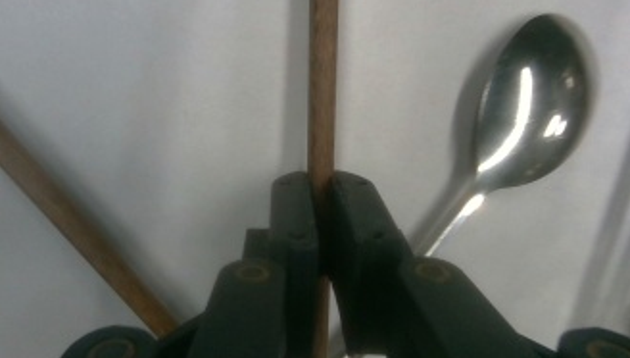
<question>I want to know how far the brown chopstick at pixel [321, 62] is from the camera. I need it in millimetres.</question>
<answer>109 mm.</answer>
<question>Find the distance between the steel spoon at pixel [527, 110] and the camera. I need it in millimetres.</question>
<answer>126 mm.</answer>
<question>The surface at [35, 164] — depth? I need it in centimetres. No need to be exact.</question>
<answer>10 cm.</answer>
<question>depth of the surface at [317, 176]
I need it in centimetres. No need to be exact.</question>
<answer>10 cm.</answer>
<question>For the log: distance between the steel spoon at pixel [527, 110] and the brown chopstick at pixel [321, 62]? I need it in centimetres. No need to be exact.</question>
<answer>6 cm.</answer>
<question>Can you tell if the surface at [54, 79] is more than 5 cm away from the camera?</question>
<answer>Yes.</answer>
